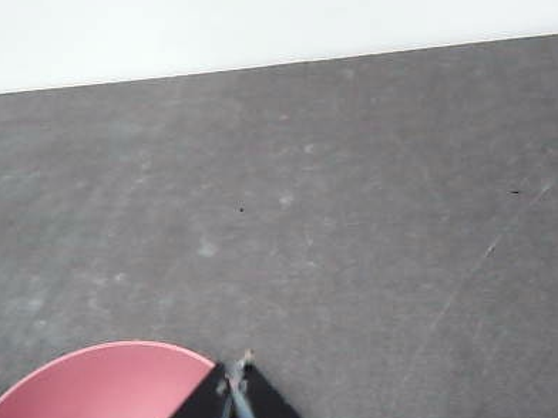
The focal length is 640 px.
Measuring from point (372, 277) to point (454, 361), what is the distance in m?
0.092

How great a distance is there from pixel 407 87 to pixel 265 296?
0.327m

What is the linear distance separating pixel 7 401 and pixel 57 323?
0.490 ft

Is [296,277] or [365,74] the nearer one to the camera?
[296,277]

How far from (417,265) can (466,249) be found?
0.038 metres

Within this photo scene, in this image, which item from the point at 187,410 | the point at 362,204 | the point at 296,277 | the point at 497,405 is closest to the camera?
the point at 187,410

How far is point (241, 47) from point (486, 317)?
1.529ft

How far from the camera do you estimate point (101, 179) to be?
62.4 centimetres

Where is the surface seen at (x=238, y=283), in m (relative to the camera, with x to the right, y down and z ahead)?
(-0.031, 0.057, 0.485)

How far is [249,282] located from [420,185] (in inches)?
6.90

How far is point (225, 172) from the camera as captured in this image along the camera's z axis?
61.0 cm

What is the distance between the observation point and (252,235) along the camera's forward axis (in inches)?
20.89

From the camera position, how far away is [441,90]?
679mm

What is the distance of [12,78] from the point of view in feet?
2.635

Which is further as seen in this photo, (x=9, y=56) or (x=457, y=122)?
(x=9, y=56)

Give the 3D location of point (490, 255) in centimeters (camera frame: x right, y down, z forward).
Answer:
(15.3, 3.4, 47.9)

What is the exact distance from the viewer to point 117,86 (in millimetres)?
789

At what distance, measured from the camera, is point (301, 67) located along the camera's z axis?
76.5 centimetres

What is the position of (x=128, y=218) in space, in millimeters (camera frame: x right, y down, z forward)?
(-135, 8, 569)

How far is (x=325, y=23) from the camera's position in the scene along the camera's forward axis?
2.470 ft

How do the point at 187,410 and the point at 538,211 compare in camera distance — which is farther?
the point at 538,211

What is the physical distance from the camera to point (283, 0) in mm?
738

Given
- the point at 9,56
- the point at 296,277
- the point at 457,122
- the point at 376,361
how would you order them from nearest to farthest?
the point at 376,361, the point at 296,277, the point at 457,122, the point at 9,56
